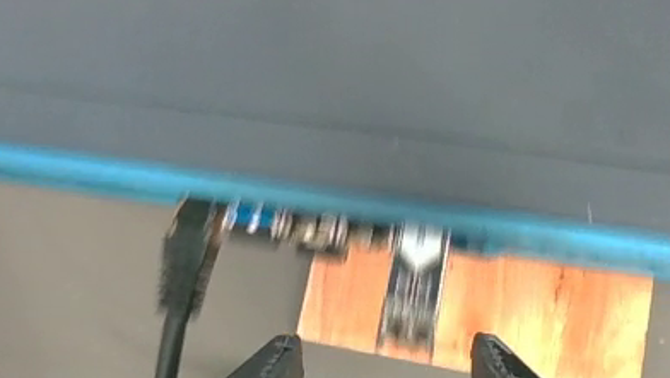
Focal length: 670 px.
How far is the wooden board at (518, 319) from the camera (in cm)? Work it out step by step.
Physical size: about 22.2 cm
Edges: (307, 284), (644, 341)
Apparent size = sqrt((644 - 307)^2 + (341 - 284)^2) = 342 px
Depth = focal length * physical size / apparent size = 670 * 22.2 / 342 = 43.5 cm
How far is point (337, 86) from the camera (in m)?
0.158
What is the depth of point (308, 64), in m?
0.159
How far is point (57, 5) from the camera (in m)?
0.169
